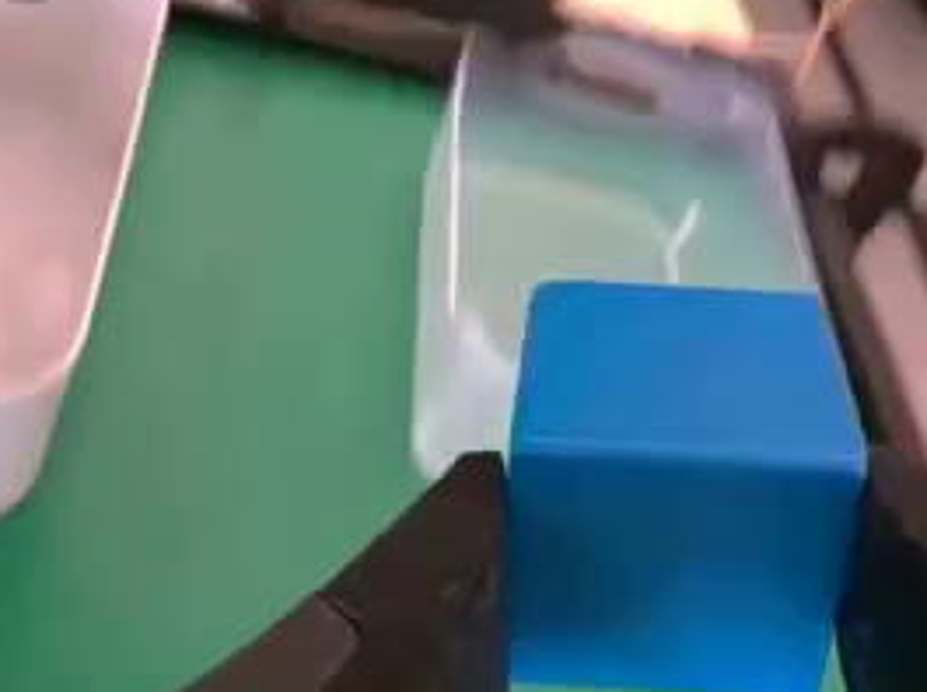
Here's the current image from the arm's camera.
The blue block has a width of 2.9 cm.
